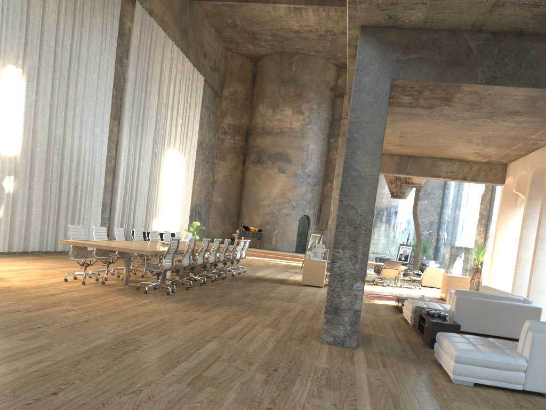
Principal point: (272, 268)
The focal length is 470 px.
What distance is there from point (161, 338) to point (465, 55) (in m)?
4.72

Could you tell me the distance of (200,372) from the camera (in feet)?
13.5

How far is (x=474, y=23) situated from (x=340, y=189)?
2.31 meters

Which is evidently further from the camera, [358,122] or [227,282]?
[227,282]

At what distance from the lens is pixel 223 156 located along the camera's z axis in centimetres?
2789

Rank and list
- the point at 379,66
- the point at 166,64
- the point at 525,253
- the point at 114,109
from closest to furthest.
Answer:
the point at 379,66 < the point at 525,253 < the point at 114,109 < the point at 166,64

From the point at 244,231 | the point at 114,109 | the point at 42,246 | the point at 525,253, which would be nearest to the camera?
the point at 525,253

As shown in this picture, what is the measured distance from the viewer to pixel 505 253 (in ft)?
41.7

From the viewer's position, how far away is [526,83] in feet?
17.5

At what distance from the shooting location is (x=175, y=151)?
20.9m

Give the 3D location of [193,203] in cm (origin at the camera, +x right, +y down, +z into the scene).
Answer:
(-421, -344, 2493)

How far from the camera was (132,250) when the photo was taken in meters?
7.79

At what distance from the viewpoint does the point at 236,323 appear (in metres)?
6.44

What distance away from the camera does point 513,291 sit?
35.8 feet

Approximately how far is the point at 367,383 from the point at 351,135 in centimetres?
297

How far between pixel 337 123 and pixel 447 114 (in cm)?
2039

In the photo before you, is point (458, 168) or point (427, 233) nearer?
point (458, 168)

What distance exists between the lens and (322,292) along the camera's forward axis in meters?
11.6

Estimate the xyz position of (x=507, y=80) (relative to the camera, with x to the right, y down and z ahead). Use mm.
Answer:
(2682, -2146, 5351)

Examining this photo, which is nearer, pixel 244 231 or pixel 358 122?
pixel 358 122

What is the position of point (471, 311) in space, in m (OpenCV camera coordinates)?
(3.29, 0.71, 7.77)

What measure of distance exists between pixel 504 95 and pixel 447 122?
12.1 feet

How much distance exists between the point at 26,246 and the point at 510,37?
11.5 meters
